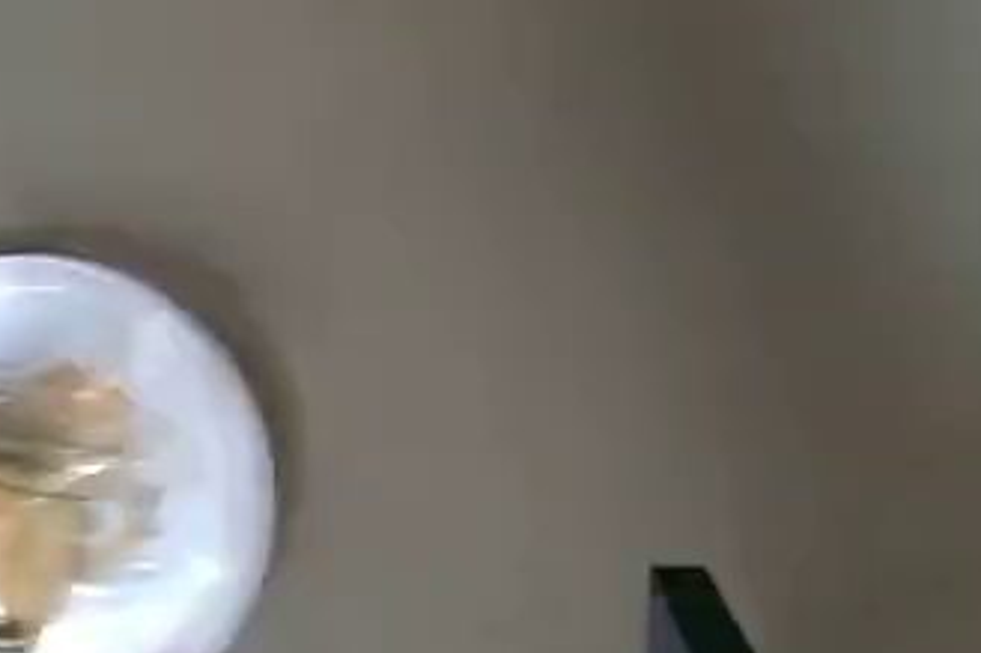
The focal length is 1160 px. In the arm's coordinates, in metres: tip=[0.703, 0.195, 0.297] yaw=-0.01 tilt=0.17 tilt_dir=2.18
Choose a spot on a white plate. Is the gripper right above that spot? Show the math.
White plate: at (138, 636)
Where the gripper would land: (443, 334)
Offset right in the image ~ -0.119 m
Offset up in the image ~ -0.115 m
Image right, in the arm's axes = (cos(yaw), sin(yaw)) = (cos(-0.01), sin(-0.01)) = (1.000, -0.010)
Image up, in the arm's axes = (-sin(yaw), cos(yaw)) = (0.010, 1.000)
Move = offset right * image right + offset up * image up = -0.119 * (1.000, -0.010) + (-0.115) * (0.010, 1.000) = (-0.120, -0.114) m
New position = tip + move = (0.703, 0.195) + (-0.120, -0.114) = (0.583, 0.081) m
Distance to move = sqrt((-0.120)**2 + (-0.114)**2) = 0.166 m
Lined up (within 0.02 m)? 0.166 >= 0.02, so no
